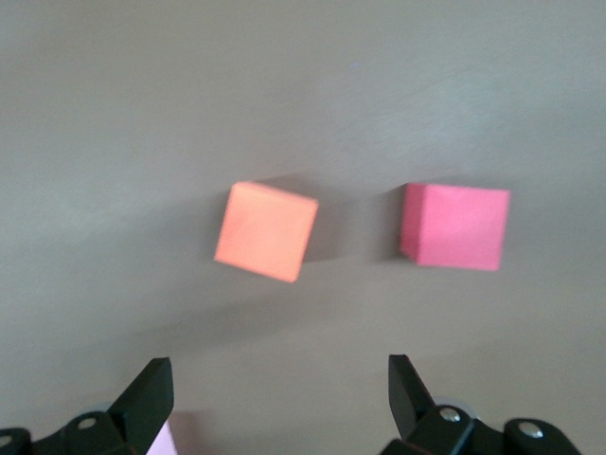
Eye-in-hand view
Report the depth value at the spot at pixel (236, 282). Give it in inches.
about 13.2 in

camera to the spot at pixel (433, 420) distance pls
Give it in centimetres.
about 10.2 cm

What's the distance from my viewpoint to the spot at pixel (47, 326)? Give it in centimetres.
about 34.7 cm

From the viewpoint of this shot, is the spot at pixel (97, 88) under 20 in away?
yep

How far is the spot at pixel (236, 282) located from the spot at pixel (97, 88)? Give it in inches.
about 8.2 in

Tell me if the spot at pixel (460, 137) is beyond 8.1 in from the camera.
yep

